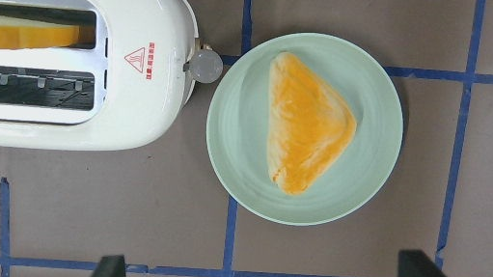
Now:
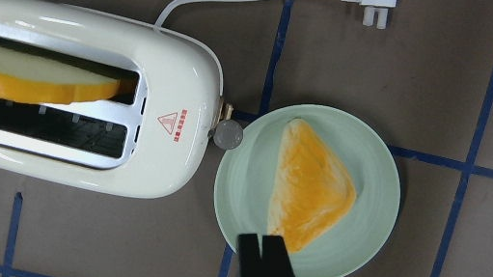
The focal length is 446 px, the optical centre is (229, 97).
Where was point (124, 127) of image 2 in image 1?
[91, 75]
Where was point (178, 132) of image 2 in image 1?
[149, 69]
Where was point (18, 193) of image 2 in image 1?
[3, 178]
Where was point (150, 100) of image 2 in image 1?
[112, 40]
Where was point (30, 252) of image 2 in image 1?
[27, 238]
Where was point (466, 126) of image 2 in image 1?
[461, 34]
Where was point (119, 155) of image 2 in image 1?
[91, 107]
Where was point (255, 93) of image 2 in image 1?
[233, 33]
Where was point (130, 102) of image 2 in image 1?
[92, 46]
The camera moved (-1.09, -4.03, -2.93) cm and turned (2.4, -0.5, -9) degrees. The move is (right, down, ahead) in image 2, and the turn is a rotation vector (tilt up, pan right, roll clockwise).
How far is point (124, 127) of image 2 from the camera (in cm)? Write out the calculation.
Match in image 1: (91, 75)
Lens distortion: small
With the camera's turn undone = (91, 75) rotated by (-2.4, 0.5, 9) degrees = (99, 73)
Parallax in y = 73 - 127 = -54 px
Pixels from centre = 73 - 97 = -24 px
Depth = (focal length · move down - pixels from centre · move ahead) / parallax = (446 · (-4.03) - (-24) · (-2.93)) / (-54) = (-1797.38 - 70.32) / (-54) = -1867.7 / (-54) = 34.6 cm
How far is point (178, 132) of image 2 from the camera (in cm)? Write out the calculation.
Match in image 1: (149, 69)
Lens distortion: small
With the camera's turn undone = (149, 69) rotated by (-2.4, 0.5, 9) degrees = (157, 76)
Parallax in y = 76 - 132 = -56 px
Pixels from centre = 76 - 97 = -21 px
Depth = (focal length · move down - pixels from centre · move ahead) / parallax = (446 · (-4.03) - (-21) · (-2.93)) / (-56) = (-1797.38 - 61.53) / (-56) = -1858.91 / (-56) = 33.2 cm
